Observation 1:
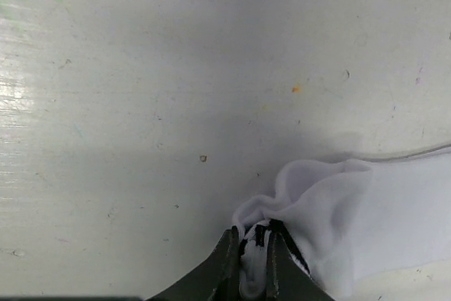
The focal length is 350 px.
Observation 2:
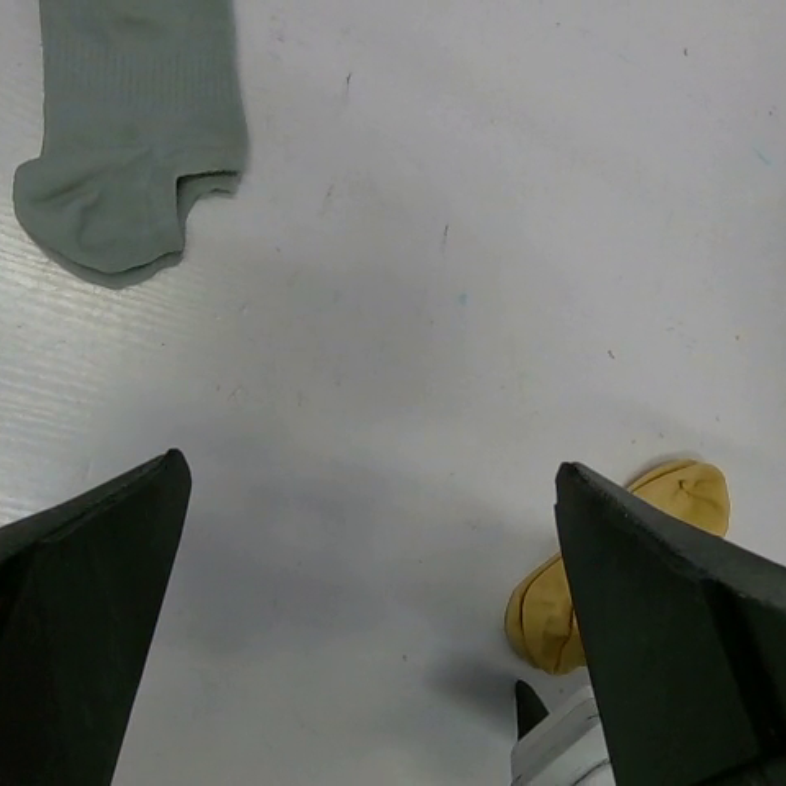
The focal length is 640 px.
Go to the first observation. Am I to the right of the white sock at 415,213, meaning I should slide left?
no
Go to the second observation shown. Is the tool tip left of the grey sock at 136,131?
no
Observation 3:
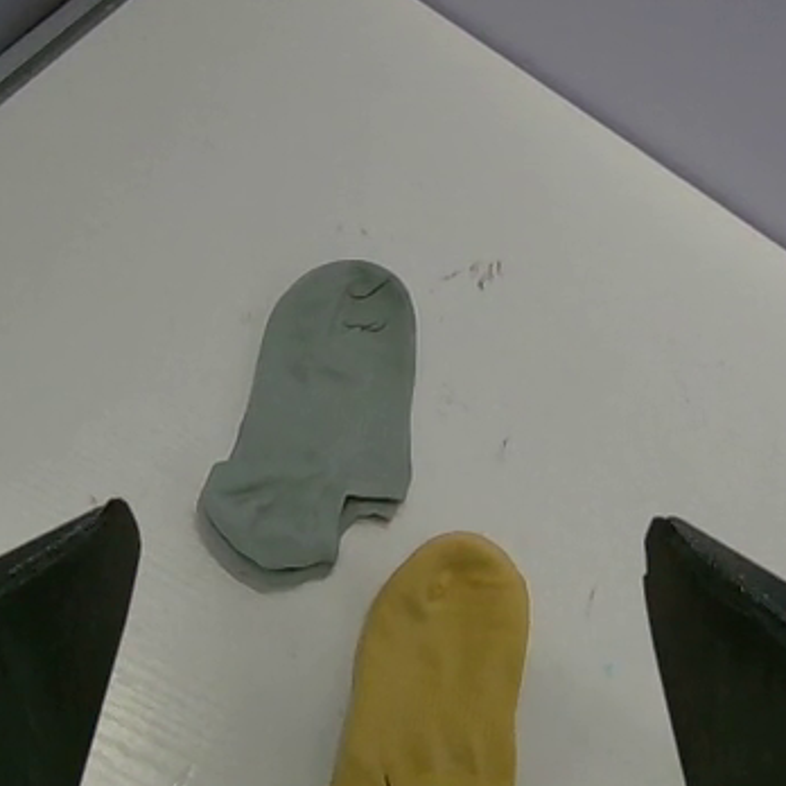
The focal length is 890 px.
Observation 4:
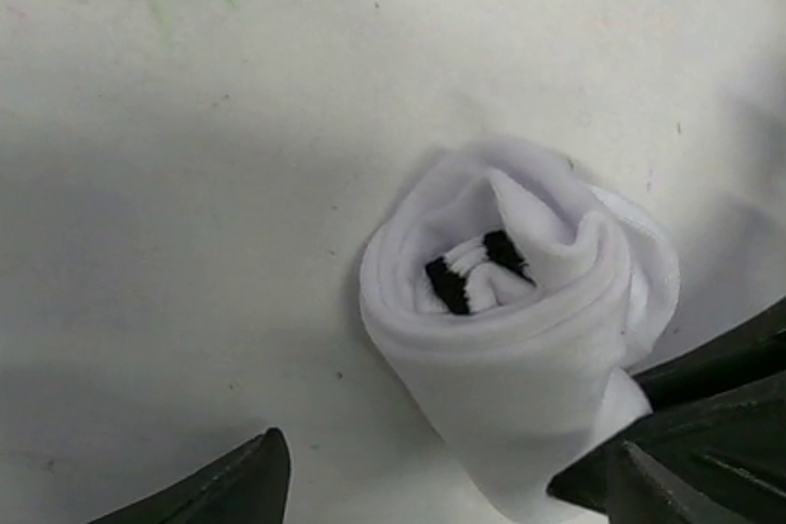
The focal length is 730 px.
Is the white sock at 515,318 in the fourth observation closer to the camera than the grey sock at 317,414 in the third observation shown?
yes
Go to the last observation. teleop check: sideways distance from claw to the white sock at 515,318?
right 1.3 centimeters
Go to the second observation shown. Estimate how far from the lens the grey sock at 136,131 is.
~26.1 centimeters
